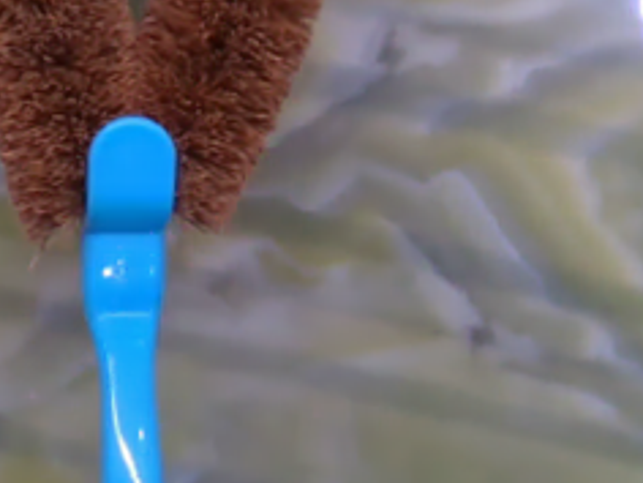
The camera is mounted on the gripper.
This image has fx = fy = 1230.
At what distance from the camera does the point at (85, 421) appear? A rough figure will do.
About 34cm from the camera.
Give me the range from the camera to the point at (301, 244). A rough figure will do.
33cm, roughly.
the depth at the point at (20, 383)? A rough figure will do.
Approximately 34cm.
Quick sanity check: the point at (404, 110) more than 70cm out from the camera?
no
